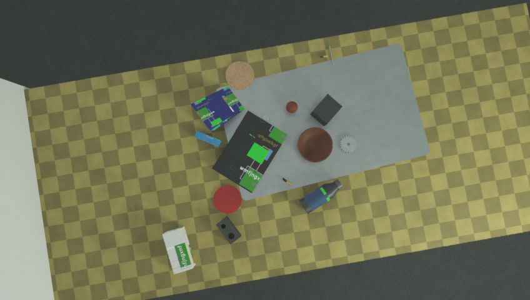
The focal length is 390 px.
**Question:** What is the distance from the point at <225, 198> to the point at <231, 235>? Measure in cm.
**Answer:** 11.0

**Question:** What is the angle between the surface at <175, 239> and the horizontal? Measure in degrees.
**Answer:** 0

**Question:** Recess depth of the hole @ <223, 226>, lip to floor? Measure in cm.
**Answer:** 2.1

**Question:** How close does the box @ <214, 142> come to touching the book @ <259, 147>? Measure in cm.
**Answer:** 1.7

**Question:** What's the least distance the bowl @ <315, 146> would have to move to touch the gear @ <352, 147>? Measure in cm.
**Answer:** 3.1

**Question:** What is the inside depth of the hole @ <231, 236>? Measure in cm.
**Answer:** 1.6

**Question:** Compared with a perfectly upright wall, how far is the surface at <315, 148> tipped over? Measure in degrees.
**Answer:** 90

